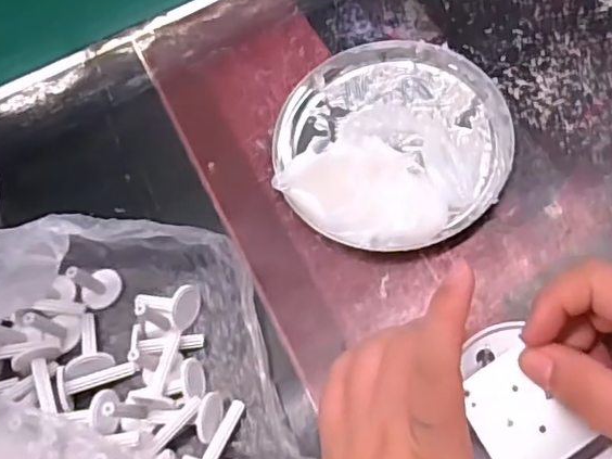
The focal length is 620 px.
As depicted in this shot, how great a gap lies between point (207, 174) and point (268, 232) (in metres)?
0.05

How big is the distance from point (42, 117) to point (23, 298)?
146mm

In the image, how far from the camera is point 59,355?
0.33 metres

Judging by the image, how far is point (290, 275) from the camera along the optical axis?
331mm

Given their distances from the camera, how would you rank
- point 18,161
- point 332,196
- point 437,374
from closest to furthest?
point 437,374 < point 332,196 < point 18,161

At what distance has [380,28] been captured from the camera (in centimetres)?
37.9

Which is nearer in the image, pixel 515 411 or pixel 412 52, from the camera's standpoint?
pixel 515 411

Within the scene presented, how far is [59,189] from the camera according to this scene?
386 millimetres

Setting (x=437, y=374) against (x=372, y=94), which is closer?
(x=437, y=374)

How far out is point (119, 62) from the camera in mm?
406

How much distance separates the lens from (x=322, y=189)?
0.32 meters

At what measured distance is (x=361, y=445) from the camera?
0.25m

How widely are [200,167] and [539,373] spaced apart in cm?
21.5

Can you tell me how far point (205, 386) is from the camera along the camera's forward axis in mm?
315

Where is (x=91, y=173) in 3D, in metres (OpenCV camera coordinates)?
(-0.122, -0.035, 0.382)

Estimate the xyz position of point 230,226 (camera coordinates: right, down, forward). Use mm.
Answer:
(-39, -3, 346)

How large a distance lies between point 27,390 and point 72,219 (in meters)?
0.09

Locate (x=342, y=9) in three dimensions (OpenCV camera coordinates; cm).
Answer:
(2.3, -14.3, 39.1)

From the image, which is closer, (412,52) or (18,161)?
(412,52)

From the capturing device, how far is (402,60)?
364 mm

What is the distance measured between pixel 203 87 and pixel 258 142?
5.6 cm

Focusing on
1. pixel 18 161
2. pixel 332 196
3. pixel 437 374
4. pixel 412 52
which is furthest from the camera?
pixel 18 161

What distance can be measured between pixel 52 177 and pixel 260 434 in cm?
19.7
